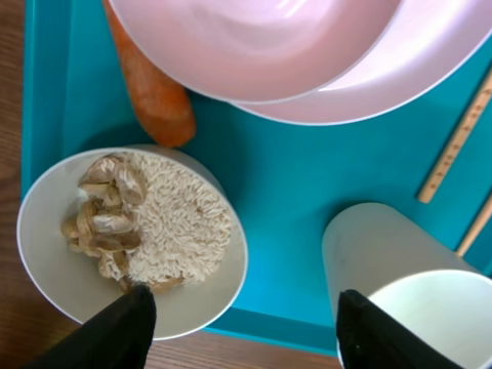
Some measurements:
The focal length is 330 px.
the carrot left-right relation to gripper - Left.
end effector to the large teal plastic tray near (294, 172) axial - 0.118 m.
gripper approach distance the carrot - 0.091 m.
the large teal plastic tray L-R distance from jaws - 0.030 m to the right.
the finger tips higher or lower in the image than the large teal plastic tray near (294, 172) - Lower.
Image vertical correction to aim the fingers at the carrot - Up.
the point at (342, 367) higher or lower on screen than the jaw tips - Lower.
